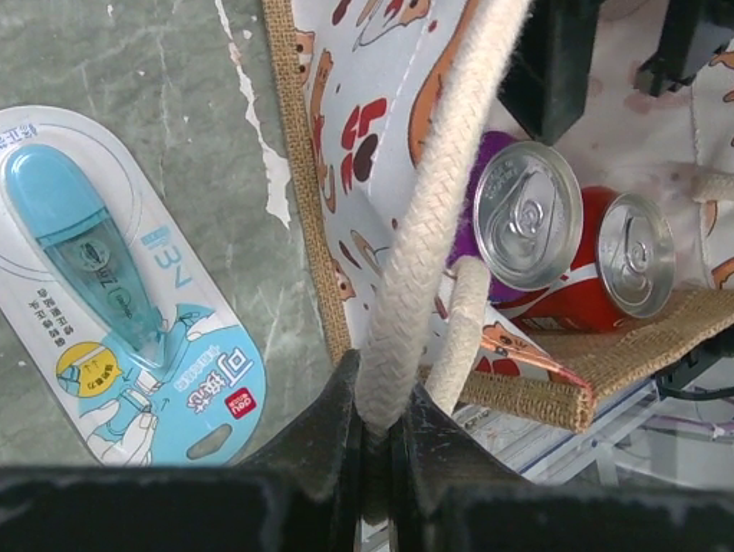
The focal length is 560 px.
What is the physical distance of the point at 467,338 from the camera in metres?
0.15

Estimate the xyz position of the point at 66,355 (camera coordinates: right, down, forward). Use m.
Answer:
(-0.120, 0.032, 0.225)

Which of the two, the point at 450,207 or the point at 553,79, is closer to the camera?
the point at 450,207

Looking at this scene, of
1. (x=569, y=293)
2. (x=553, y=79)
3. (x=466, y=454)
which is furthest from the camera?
(x=569, y=293)

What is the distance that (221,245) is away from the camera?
26.1 cm

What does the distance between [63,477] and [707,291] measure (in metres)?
0.26

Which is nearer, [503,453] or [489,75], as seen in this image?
[489,75]

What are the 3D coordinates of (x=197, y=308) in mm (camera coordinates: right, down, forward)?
(-75, 15, 253)

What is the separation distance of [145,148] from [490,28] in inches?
7.34

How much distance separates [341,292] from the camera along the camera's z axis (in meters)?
0.28

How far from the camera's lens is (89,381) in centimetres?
23.0

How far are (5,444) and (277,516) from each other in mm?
231

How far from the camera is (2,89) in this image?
218mm

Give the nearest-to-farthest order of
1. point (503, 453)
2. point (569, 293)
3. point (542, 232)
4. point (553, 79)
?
1. point (553, 79)
2. point (542, 232)
3. point (569, 293)
4. point (503, 453)

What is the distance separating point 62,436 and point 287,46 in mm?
194

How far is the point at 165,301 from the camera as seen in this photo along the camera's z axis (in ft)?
0.81

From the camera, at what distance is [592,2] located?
153 mm

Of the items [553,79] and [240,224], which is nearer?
[553,79]

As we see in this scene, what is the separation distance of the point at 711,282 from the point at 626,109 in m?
0.09

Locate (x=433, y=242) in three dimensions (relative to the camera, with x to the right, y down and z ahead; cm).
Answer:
(1.1, -0.6, 9.5)

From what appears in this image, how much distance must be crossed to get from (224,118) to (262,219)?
0.159 feet

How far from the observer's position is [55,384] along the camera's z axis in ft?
0.73

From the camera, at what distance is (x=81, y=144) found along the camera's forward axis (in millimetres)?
230
